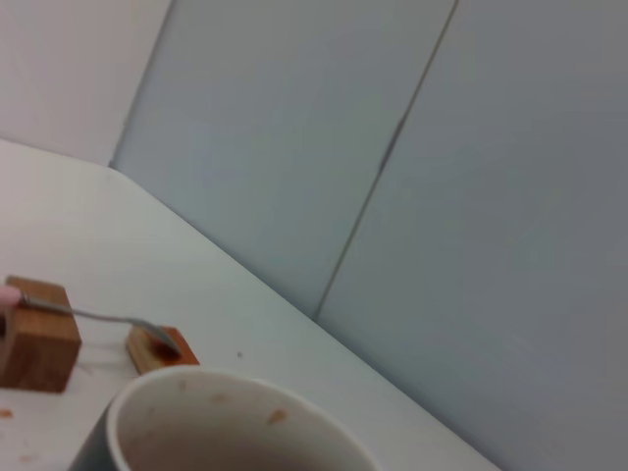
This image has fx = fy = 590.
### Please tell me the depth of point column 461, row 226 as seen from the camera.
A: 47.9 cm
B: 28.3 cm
A

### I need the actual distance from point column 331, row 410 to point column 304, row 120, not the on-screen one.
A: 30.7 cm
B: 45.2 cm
A

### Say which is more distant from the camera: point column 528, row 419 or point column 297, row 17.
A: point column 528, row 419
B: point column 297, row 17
B

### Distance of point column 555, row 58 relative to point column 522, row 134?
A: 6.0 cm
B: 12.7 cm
A

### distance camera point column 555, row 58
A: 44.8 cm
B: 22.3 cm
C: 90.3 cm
A

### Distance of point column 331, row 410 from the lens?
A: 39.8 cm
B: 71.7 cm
A

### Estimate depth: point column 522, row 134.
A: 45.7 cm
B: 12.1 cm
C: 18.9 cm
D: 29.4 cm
A

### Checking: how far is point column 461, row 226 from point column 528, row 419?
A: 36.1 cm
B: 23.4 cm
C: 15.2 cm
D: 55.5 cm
C

